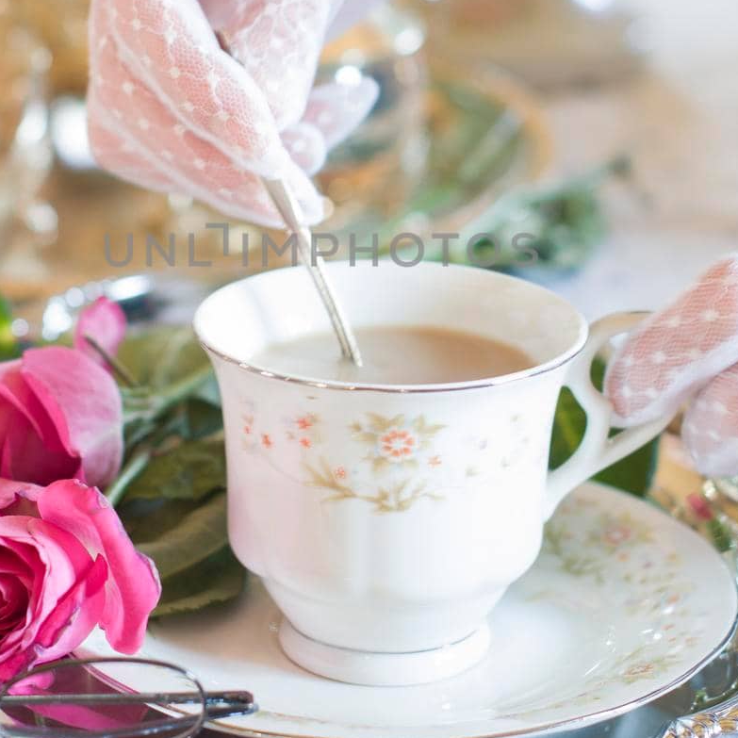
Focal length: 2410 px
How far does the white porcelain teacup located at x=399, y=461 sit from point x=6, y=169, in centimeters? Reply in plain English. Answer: The straight-line distance between point x=6, y=169 and the white porcelain teacup located at x=399, y=461 is 36.8 cm.
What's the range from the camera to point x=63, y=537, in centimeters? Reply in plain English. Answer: Point x=63, y=537 has a depth from the camera of 50.9 cm.
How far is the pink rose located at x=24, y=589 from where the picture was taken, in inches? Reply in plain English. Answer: The camera is separated from the pink rose located at x=24, y=589 by 20.0 in.
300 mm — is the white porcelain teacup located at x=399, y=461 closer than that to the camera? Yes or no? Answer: No.
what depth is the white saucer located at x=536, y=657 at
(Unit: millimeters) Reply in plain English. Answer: The white saucer located at x=536, y=657 lies at roughly 542 mm from the camera.
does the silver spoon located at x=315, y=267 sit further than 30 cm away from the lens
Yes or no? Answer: Yes.
